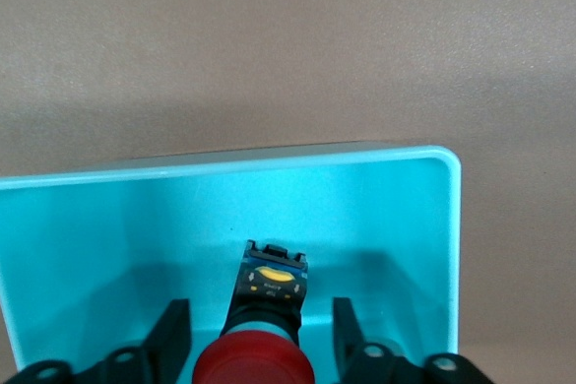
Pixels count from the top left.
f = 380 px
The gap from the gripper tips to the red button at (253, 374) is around 5.4 centimetres.
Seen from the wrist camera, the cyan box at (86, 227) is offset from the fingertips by 7.2 centimetres to the left.
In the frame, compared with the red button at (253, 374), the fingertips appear higher.
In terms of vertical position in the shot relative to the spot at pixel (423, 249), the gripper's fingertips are further down.
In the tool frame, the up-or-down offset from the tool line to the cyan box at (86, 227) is 4.0 centimetres up.
